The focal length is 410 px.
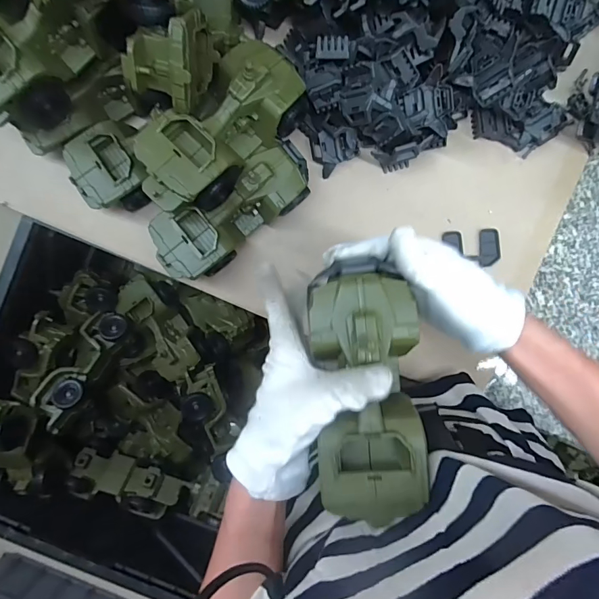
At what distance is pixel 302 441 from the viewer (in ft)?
0.960

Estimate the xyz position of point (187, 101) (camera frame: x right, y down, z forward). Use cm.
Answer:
(-10.3, -18.2, 37.4)

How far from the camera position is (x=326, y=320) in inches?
11.77

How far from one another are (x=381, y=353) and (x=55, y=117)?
0.405 metres

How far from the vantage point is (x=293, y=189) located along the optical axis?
436 millimetres

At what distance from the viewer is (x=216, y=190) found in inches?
16.49

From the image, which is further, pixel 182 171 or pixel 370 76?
pixel 370 76

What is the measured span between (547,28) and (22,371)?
0.802m

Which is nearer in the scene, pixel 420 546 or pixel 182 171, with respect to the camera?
pixel 420 546

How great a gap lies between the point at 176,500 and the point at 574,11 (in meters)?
0.857

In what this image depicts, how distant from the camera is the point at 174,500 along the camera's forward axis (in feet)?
2.233

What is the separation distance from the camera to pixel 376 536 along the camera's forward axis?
290 millimetres

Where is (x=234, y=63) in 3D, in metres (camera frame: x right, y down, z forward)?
(-0.062, -0.228, 0.394)

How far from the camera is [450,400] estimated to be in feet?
1.471

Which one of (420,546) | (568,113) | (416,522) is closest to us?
(420,546)

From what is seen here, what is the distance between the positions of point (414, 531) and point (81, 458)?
0.591 metres

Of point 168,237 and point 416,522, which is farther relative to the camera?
point 168,237

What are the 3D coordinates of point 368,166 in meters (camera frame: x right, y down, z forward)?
(0.084, -0.162, 0.496)

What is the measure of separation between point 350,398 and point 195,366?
42.5 cm

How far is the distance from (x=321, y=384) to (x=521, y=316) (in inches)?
6.29

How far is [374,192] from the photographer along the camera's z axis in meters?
0.504

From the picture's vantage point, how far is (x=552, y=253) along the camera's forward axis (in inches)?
19.71

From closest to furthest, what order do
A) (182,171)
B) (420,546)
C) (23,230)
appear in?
1. (420,546)
2. (182,171)
3. (23,230)
